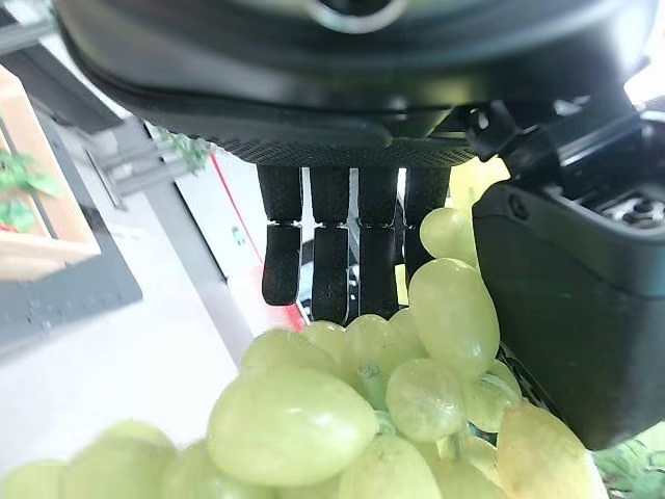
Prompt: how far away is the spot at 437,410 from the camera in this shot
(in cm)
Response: 7.4

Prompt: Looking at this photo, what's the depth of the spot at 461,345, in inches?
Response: 3.1

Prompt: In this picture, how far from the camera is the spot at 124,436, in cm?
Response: 7.1

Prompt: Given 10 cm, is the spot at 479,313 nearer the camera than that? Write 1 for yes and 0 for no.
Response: 1

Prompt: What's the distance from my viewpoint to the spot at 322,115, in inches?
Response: 2.2

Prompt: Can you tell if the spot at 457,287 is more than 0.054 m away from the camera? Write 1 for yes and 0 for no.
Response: 1

